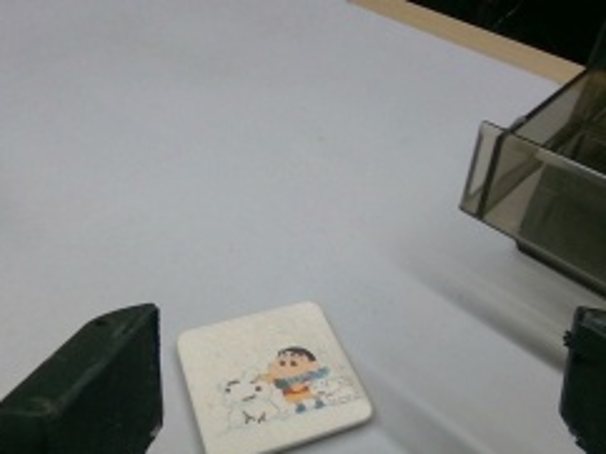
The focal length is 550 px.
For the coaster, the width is 0.057 m.
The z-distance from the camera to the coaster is 0.196 m.
